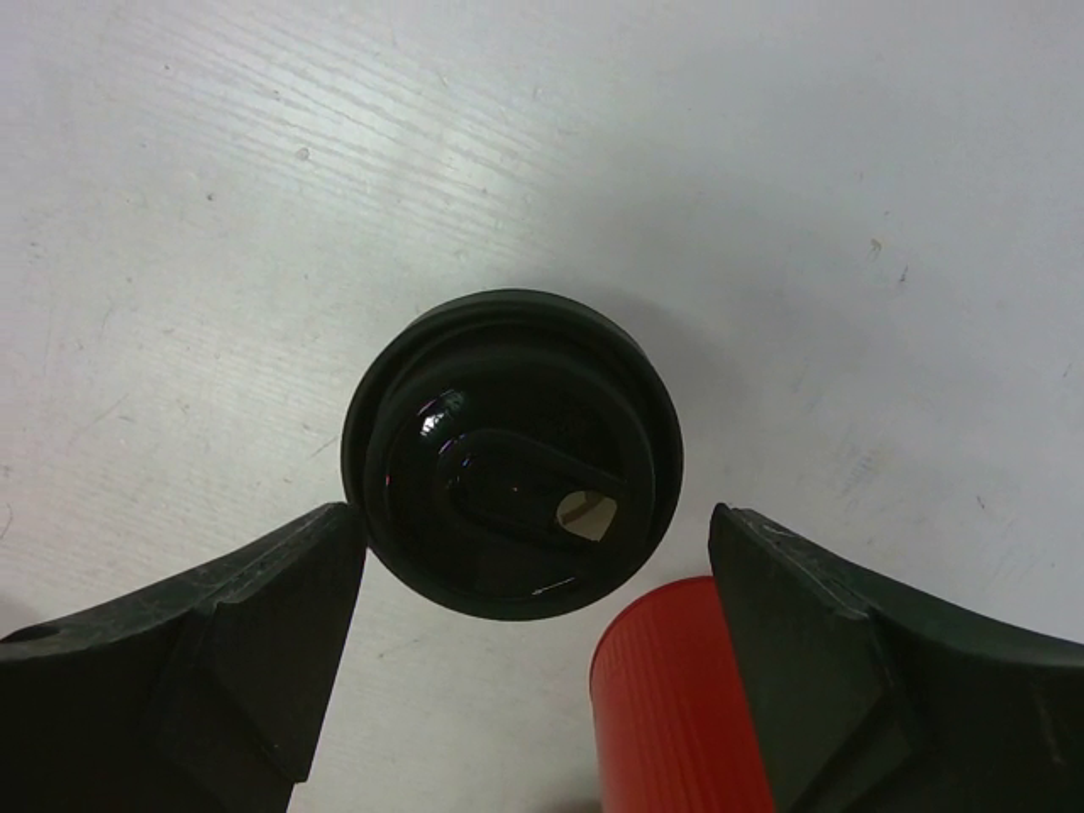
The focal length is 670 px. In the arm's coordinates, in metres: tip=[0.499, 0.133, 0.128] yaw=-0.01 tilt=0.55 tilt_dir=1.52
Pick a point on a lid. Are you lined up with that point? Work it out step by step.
Lid: at (514, 436)
Spot straight below the gripper: (525, 470)
Gap right in the picture ≈ -0.003 m
Gap up in the picture ≈ 0.009 m
Picture right, in the arm's axes = (cos(yaw), sin(yaw)) = (cos(-0.01), sin(-0.01)) = (1.000, -0.010)
Picture up, in the arm's axes = (-sin(yaw), cos(yaw)) = (0.010, 1.000)
Move = gap right × picture right + gap up × picture up = -0.003 × (1.000, -0.010) + 0.009 × (0.010, 1.000) = (-0.003, 0.009) m
New position = tip + move = (0.499, 0.133) + (-0.003, 0.009) = (0.496, 0.142) m
Distance to move = √((-0.003)² + 0.009²) = 0.009 m
Lined up (within 0.02 m)? 0.009 < 0.02, so yes
